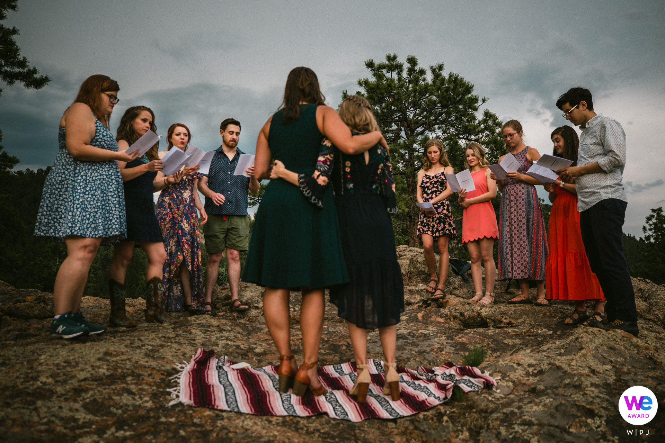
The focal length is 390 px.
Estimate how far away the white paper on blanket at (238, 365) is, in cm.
269.9
